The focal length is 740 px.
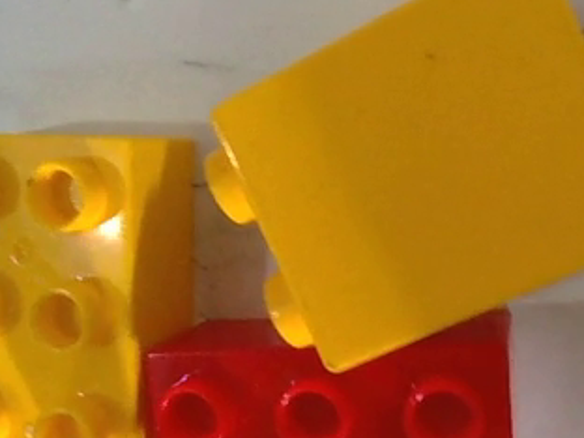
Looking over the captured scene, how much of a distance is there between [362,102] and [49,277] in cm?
5.2

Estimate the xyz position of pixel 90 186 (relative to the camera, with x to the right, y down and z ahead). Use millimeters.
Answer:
(-25, -4, 98)

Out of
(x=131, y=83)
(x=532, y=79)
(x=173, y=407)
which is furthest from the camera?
(x=131, y=83)

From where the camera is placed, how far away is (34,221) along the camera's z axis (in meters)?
0.100

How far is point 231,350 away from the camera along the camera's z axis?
9.5 cm

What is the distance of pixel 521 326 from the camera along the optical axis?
0.102 metres

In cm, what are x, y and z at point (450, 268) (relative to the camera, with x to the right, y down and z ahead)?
(1.6, 0.5, 7.4)

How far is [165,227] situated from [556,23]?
0.063 meters

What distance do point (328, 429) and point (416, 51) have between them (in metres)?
0.048

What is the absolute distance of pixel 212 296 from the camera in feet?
0.384

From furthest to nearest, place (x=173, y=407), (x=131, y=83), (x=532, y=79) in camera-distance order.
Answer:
(x=131, y=83) > (x=173, y=407) > (x=532, y=79)

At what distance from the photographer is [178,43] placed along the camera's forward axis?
0.377ft

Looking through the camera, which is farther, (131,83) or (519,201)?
(131,83)

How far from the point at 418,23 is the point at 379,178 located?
16 mm

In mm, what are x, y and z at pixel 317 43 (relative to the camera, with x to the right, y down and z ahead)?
(4, -25, 108)

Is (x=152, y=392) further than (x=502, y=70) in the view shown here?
Yes

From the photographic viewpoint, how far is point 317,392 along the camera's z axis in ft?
0.297

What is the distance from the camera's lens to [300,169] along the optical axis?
78mm

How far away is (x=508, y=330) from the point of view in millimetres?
93

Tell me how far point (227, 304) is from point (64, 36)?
49mm

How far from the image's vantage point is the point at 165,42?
0.116 m

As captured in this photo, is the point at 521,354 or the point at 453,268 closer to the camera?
the point at 453,268
